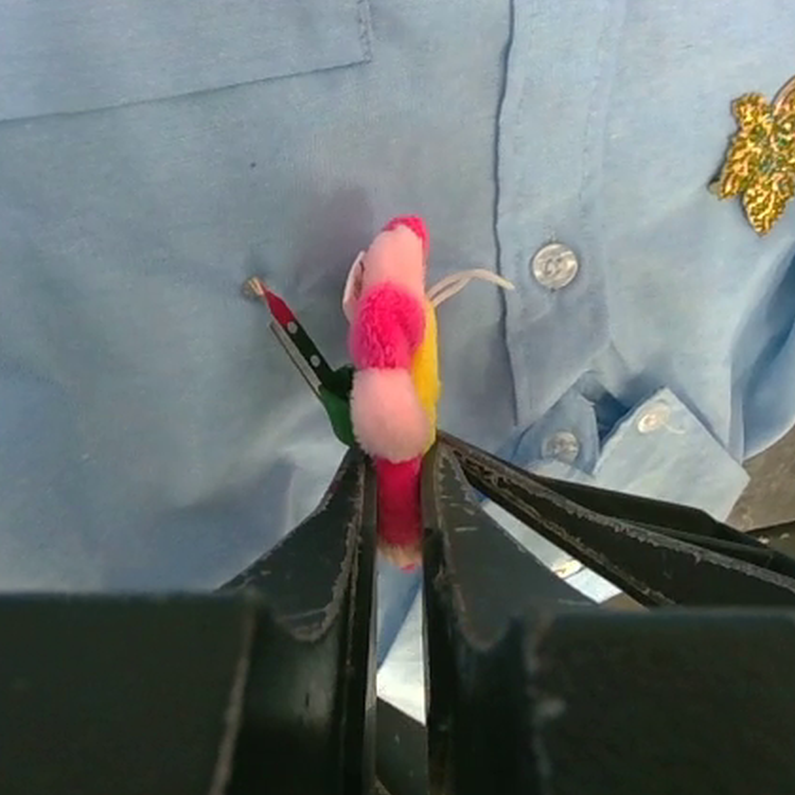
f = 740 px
Suppose the image is mirrored so that its top and bottom trade places. Is the white button at (555, 264) then on the right or left side?
Answer:
Right.
If this photo were placed immediately to the left of another photo, would the garment at (78, 199) be closer to the join than to this photo's outer edge?
Answer:
No.
